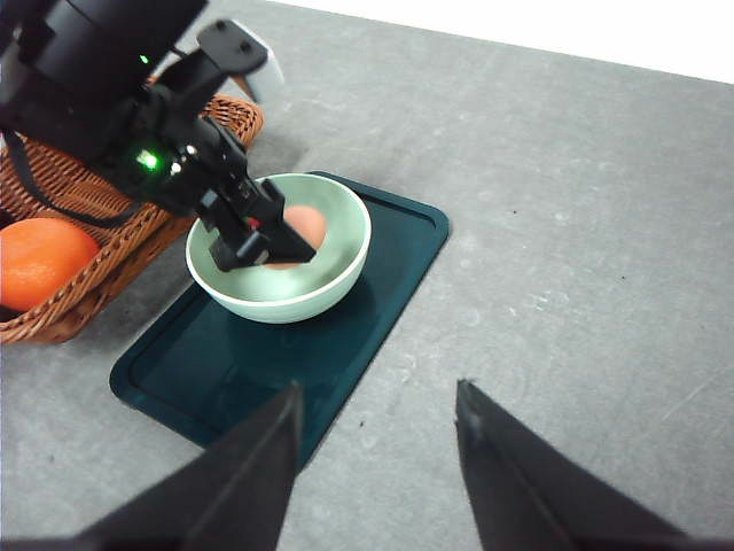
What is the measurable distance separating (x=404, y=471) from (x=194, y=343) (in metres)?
0.181

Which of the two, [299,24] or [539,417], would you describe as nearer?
[539,417]

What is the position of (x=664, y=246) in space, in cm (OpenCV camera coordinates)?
(23.8, -2.3, 43.1)

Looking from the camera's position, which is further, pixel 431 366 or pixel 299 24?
pixel 299 24

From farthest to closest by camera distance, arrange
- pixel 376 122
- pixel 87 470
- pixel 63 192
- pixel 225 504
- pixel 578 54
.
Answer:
pixel 578 54, pixel 376 122, pixel 63 192, pixel 87 470, pixel 225 504

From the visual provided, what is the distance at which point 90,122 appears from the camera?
255 mm

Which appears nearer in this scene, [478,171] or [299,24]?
[478,171]

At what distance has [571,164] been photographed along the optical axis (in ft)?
1.653

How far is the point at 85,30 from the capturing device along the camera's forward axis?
22.8cm

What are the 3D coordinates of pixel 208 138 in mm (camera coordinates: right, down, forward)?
(-96, -78, 297)

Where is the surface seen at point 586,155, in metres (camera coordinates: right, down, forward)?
(0.205, -0.116, 0.511)

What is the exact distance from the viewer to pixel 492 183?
49.2 centimetres

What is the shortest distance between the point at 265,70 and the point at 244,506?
249 mm

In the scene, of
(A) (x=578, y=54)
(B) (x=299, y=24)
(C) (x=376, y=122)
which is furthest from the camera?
(B) (x=299, y=24)

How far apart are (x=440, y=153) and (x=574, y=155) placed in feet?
0.426

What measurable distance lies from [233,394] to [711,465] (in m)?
0.308

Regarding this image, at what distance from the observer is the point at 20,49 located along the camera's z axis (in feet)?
0.753

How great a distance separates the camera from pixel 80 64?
235 millimetres

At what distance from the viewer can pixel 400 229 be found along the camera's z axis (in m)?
0.454

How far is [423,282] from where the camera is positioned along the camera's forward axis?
41.9 centimetres

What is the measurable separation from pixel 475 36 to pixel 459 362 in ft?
1.591

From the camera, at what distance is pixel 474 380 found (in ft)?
1.189

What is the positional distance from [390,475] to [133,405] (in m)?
0.180
